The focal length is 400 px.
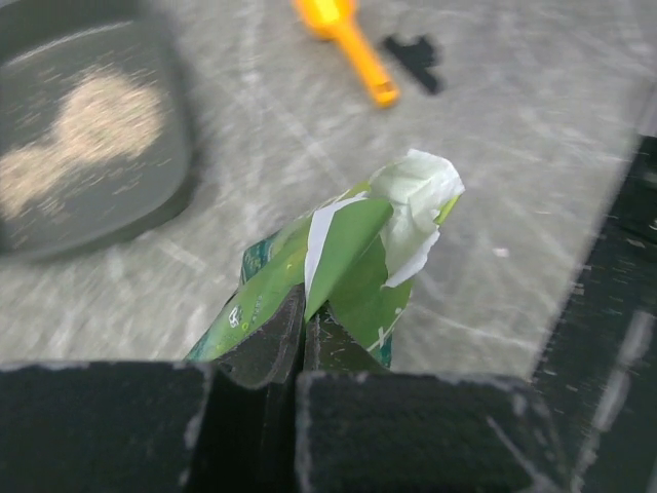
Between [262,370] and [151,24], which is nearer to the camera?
[262,370]

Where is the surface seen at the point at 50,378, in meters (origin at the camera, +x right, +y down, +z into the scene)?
(-0.024, 0.011, 0.034)

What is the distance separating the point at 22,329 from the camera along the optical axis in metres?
0.424

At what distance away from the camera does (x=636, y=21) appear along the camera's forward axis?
486mm

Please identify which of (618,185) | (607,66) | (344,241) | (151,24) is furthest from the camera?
(151,24)

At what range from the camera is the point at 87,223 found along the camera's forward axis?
45.1cm

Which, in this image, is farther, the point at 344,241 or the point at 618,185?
the point at 618,185

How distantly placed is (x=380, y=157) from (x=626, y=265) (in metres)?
0.272

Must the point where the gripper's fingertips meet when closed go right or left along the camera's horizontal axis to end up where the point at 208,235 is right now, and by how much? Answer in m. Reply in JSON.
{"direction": "left", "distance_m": 0.124}

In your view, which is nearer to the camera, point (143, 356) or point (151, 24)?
point (143, 356)

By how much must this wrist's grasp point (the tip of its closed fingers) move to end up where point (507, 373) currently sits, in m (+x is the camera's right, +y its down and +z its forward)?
(0.175, 0.099, 0.225)

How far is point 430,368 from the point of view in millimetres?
381

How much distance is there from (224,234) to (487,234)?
11.02 inches

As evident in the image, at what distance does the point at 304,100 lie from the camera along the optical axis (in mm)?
487

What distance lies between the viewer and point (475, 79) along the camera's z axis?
1.567ft

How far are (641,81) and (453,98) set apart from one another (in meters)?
0.215

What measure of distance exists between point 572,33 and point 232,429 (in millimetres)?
612

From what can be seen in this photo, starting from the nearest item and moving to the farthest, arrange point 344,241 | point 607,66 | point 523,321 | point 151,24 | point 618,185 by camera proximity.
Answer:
point 344,241
point 523,321
point 618,185
point 607,66
point 151,24

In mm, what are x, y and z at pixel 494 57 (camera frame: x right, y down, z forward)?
(204, -234, 486)

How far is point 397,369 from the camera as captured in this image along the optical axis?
1.257 feet

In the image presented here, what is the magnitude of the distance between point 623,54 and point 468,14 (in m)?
0.188

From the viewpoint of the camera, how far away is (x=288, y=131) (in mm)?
474

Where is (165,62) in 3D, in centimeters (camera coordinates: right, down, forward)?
(-20.8, -24.1, 51.4)

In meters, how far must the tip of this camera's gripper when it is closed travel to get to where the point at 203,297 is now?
0.299

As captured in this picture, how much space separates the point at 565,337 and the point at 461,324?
0.097 metres

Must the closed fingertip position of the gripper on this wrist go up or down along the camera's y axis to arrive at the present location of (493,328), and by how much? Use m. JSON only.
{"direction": "down", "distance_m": 0.059}

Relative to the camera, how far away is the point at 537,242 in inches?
16.16
